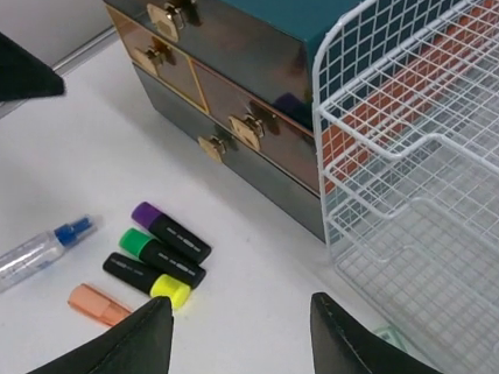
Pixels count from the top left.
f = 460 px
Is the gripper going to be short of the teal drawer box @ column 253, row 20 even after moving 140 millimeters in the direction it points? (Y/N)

Y

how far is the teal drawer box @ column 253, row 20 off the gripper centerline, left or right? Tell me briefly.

Best guess: 4 millimeters to the right.

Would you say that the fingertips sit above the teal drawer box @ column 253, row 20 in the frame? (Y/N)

N.

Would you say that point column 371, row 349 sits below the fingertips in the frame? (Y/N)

Y.

